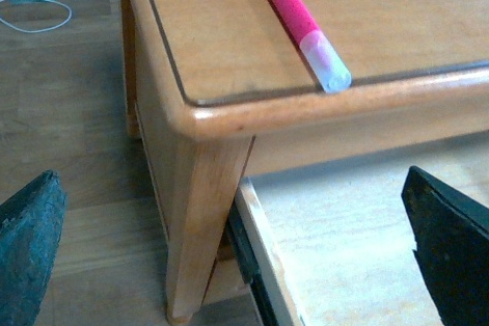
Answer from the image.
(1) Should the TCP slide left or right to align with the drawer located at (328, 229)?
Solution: Right
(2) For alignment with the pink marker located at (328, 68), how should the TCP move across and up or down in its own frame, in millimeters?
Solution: 66 mm to the right / 28 mm down
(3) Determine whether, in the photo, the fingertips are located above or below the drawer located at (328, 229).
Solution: Above
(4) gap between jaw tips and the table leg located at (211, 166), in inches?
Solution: 6.7 in
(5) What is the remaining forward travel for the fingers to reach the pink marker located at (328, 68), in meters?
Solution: 0.127 m
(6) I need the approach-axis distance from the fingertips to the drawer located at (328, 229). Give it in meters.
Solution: 0.201 m
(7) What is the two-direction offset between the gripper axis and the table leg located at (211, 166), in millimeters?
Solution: 5 mm to the right / 103 mm down
